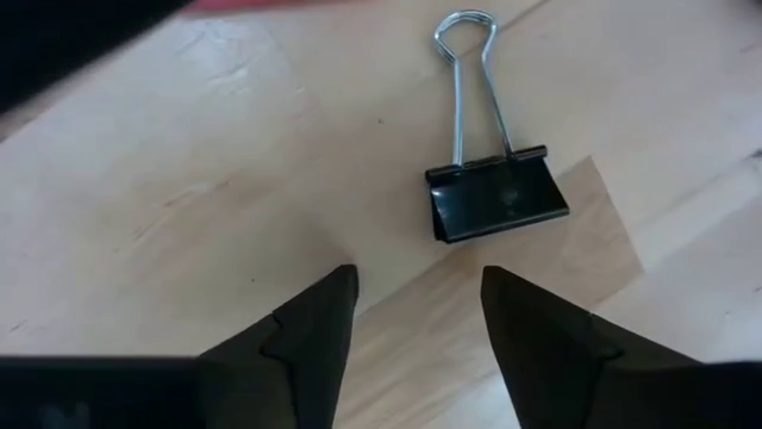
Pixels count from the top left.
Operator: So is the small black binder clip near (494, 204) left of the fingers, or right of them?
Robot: right
